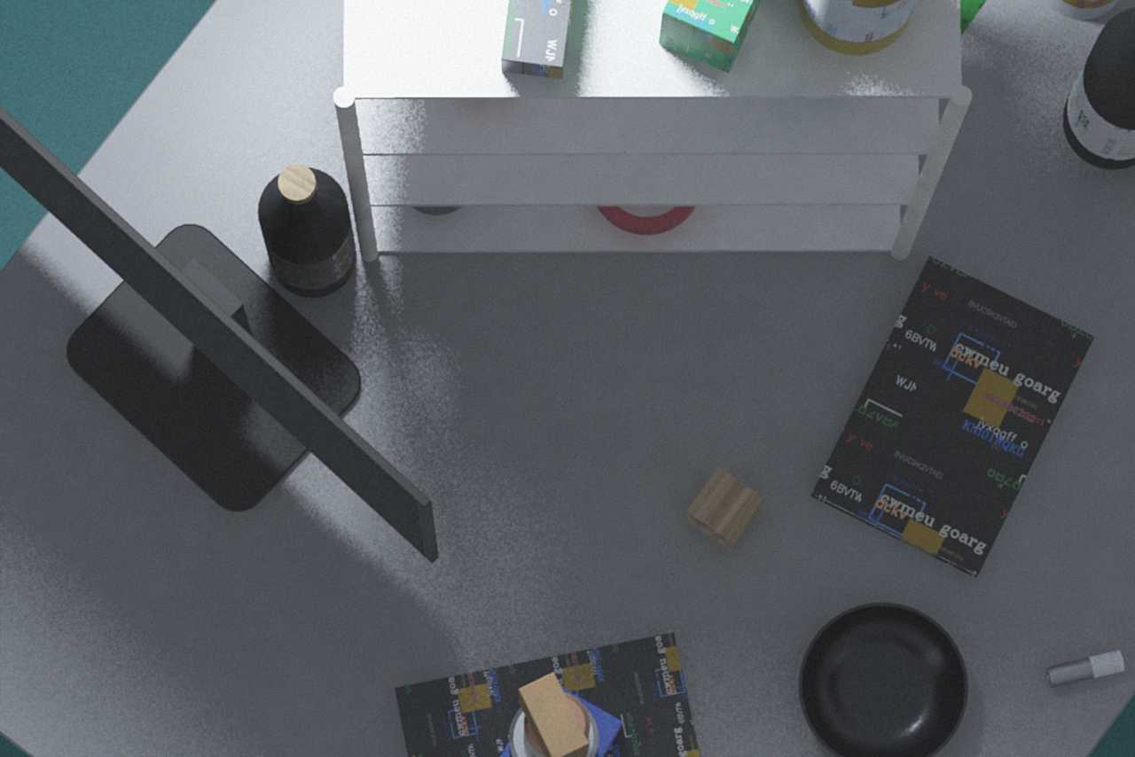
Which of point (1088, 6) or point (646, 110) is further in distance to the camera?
point (1088, 6)

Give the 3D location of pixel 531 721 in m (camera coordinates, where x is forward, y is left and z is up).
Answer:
(3.710, 0.028, -0.268)

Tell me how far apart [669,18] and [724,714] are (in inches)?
32.01

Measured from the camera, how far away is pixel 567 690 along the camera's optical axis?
4021 mm

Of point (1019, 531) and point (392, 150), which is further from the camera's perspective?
point (1019, 531)

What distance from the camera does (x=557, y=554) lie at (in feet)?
13.430

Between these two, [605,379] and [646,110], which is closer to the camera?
[646,110]

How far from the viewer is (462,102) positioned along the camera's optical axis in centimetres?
375.4

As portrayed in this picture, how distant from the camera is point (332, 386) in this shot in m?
4.107

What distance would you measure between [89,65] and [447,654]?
1.131 meters

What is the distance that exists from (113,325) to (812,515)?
2.056ft

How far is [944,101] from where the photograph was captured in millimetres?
4165

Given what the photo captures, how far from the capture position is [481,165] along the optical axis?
394.4cm

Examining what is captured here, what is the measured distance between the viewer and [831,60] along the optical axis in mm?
3562

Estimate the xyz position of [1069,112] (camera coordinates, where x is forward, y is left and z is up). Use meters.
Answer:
(4.109, -0.435, 0.231)

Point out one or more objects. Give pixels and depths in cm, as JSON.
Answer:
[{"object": "block", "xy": [724, 508], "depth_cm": 405.4}, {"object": "bottle", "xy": [308, 231], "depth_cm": 391.8}]

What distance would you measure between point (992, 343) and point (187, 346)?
0.697 metres

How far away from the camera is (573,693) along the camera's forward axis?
4.060m
